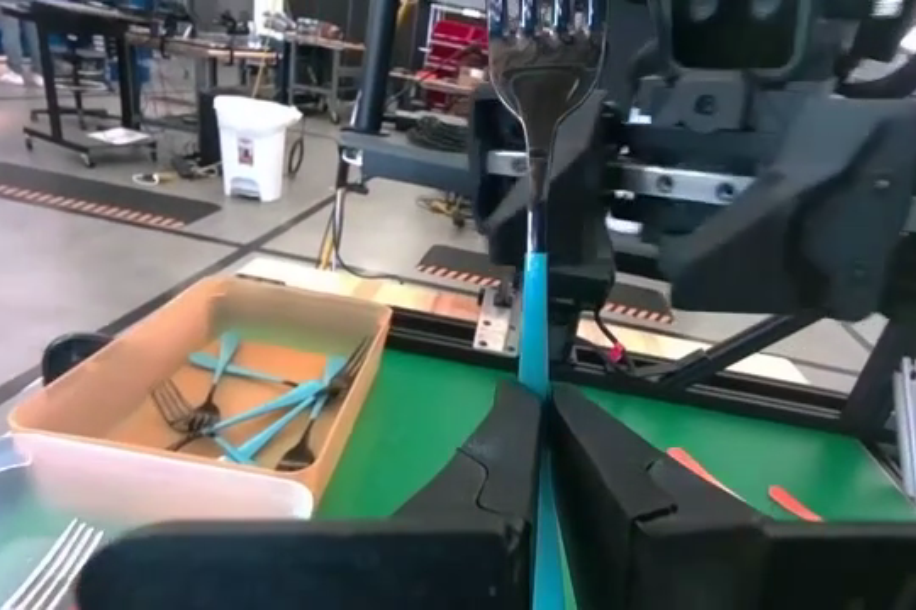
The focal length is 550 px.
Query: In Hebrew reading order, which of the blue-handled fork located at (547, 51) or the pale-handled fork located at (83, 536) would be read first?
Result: The blue-handled fork.
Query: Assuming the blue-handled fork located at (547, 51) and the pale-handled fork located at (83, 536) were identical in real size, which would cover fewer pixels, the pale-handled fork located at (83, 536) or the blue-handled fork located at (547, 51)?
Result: The pale-handled fork.
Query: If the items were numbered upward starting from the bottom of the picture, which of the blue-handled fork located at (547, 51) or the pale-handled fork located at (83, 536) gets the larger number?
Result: The blue-handled fork.
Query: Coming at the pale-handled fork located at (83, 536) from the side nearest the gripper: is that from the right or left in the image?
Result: Right.
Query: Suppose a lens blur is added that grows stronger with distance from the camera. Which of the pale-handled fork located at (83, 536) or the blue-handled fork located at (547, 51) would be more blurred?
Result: The pale-handled fork.
